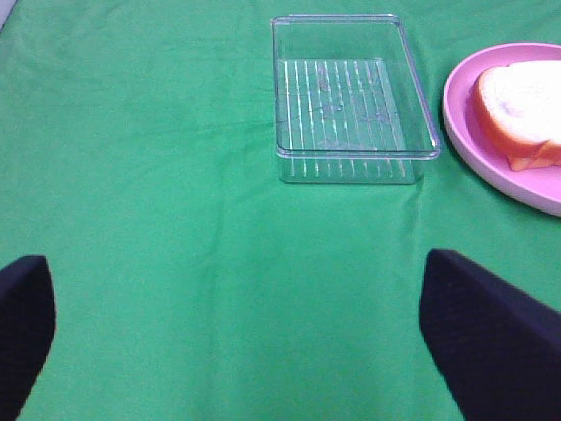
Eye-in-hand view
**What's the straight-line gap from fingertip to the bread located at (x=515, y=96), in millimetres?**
~449 mm

